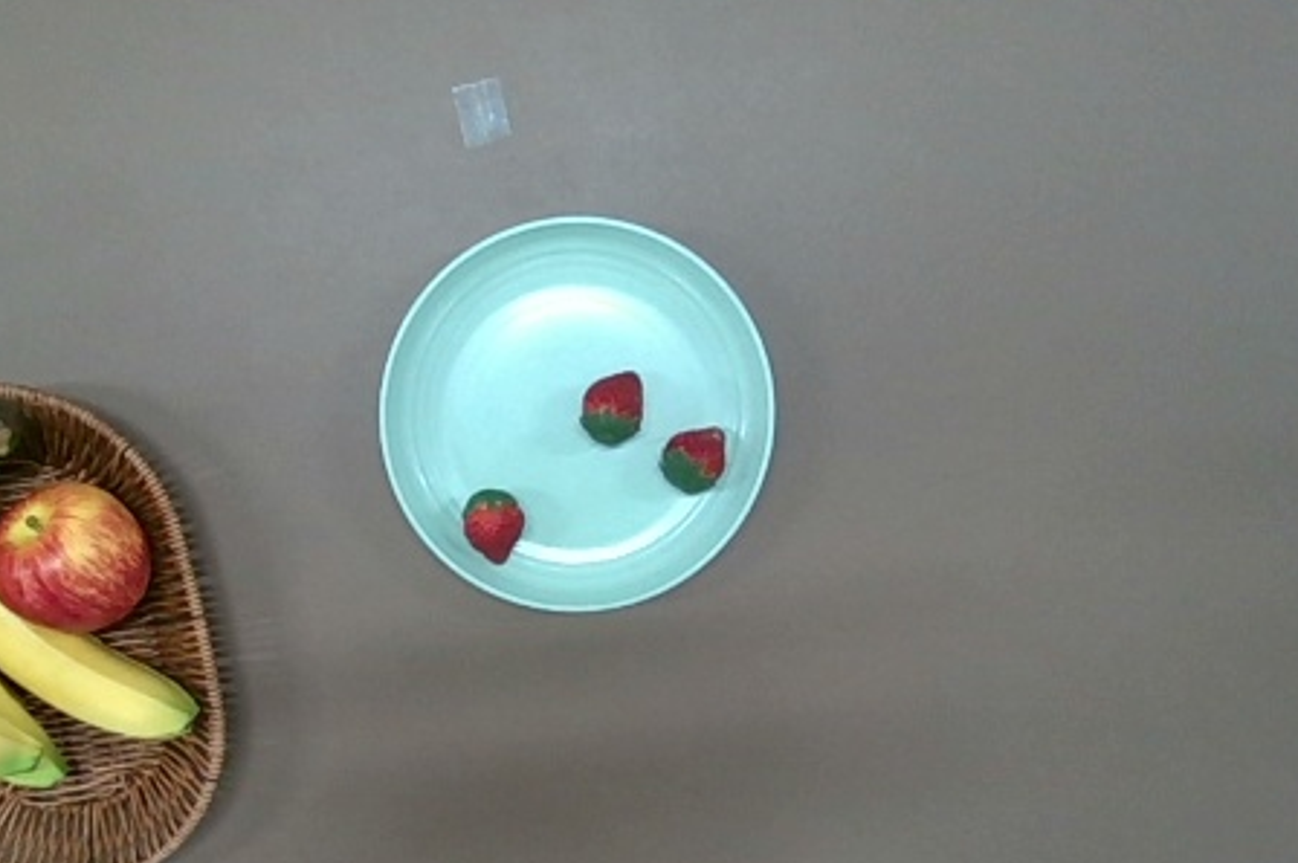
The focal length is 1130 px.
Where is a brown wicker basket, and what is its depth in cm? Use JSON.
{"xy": [131, 797], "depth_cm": 63.2}
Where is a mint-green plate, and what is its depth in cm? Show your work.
Position in the image: (569, 299)
Endpoints: (380, 414), (772, 414)
Apparent size = 772 - 380 = 392 px
Physical size: about 19.7 cm
Distance = focal length * physical size / apparent size = 1130 * 19.7 / 392 = 56.8 cm
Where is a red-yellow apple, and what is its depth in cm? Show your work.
Position in the image: (68, 560)
Endpoints: (15, 506), (124, 615)
Apparent size = sqrt((124 - 15)^2 + (615 - 506)^2) = 154 px
Physical size: about 7.5 cm
Distance = focal length * physical size / apparent size = 1130 * 7.5 / 154 = 55.0 cm
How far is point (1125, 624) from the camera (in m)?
0.594
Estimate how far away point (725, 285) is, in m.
0.546
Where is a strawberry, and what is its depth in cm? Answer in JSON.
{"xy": [615, 401], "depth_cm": 55.5}
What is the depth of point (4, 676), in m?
0.617
